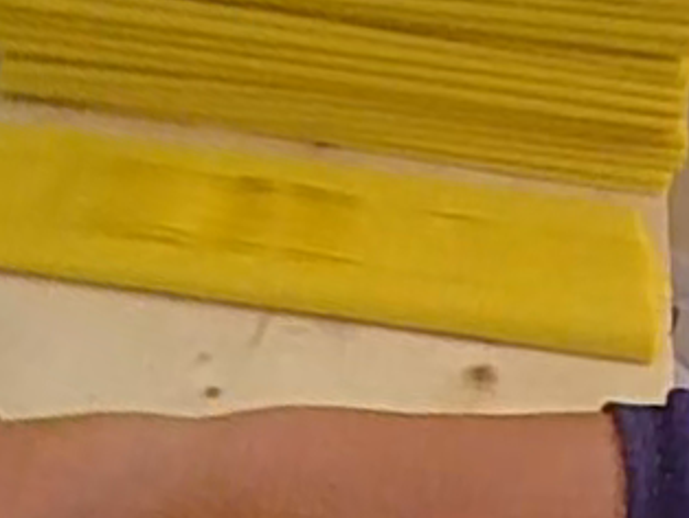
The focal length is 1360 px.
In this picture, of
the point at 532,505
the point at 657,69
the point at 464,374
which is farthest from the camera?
the point at 657,69

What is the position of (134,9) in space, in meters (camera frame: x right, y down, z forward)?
(-0.112, -0.134, 0.726)

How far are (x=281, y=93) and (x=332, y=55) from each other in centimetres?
3.4

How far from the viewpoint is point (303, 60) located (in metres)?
0.729

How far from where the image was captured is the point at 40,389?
525 mm

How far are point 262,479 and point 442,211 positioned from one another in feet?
1.161

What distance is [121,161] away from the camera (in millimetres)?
673

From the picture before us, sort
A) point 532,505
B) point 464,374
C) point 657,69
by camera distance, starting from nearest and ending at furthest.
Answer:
point 532,505, point 464,374, point 657,69

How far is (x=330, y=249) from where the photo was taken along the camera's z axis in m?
0.619

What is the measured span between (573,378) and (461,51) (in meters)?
0.218

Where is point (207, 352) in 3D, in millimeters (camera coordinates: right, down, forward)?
(-55, 38, 549)

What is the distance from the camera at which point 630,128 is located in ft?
2.401

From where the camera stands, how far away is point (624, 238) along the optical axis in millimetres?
654

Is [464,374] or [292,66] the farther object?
[292,66]

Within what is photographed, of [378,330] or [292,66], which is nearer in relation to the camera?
[378,330]

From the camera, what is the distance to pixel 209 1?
2.380ft

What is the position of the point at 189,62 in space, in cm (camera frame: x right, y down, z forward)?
(-8.4, -10.7, 73.8)

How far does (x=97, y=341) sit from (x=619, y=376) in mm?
216

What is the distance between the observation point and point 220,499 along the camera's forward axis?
0.324 metres

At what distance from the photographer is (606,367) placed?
58.3 centimetres

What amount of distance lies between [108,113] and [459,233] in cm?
23.3

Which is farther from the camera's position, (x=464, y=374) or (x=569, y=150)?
(x=569, y=150)

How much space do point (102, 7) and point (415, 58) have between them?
17.0cm
